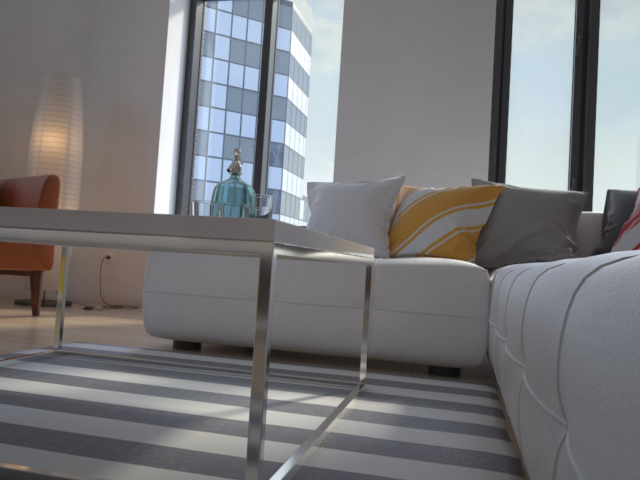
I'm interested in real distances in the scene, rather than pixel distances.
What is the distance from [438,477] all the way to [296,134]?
3912 millimetres

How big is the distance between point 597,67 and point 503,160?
0.85 meters

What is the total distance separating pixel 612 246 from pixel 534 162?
1.75 metres

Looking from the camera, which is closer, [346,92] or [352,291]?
[352,291]

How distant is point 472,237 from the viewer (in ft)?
9.47

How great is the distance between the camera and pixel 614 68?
440 centimetres

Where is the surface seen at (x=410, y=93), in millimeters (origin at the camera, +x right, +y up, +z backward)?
(597, 967, -4225)

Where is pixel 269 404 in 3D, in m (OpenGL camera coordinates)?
(-0.13, -0.43, -1.67)

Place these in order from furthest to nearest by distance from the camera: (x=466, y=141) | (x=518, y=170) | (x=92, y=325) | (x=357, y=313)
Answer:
(x=518, y=170) > (x=466, y=141) > (x=92, y=325) > (x=357, y=313)

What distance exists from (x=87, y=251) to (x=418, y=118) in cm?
256

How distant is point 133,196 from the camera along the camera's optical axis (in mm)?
4616

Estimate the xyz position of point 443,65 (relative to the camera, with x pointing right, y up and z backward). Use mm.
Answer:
(808, 1142, -4187)

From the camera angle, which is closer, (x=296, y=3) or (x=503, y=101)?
(x=503, y=101)

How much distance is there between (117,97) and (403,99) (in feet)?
6.91

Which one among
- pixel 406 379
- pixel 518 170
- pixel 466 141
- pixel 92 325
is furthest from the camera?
pixel 518 170

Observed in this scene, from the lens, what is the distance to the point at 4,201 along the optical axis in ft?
12.4

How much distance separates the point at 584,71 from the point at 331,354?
3.10 metres

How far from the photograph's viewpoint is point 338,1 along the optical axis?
485cm

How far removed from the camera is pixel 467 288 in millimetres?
2294

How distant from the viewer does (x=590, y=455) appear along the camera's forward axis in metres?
0.47

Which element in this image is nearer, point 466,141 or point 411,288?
point 411,288

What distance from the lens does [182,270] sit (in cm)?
253

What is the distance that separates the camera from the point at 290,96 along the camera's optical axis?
4888 mm
